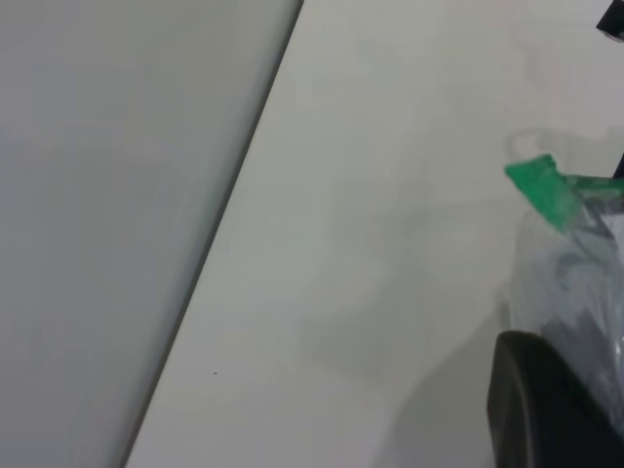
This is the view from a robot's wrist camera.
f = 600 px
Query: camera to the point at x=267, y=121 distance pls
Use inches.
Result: 18 in
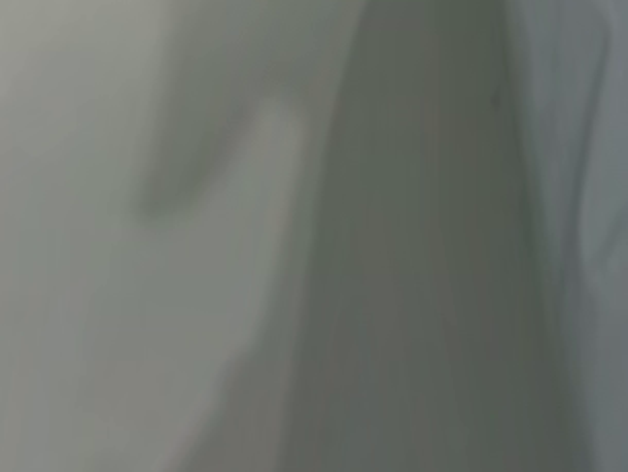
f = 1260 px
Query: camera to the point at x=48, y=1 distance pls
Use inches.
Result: 10 in
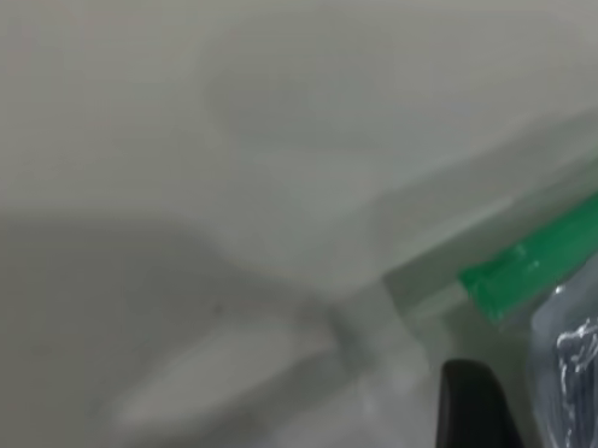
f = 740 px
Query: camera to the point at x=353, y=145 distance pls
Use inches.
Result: 5 in
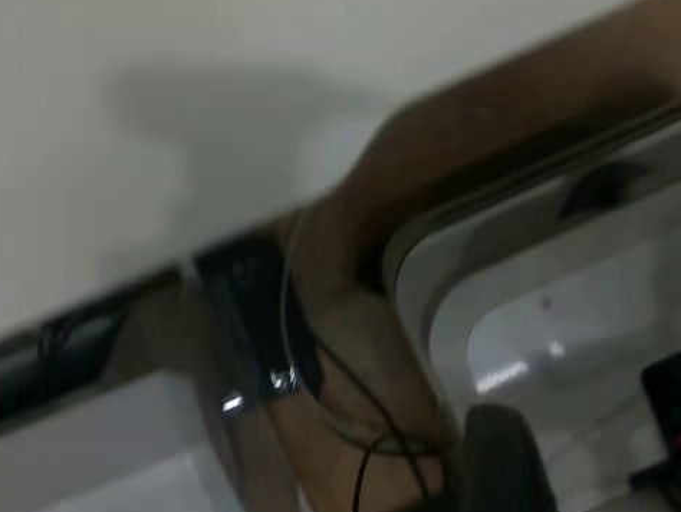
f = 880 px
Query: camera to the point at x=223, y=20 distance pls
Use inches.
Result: 15 in
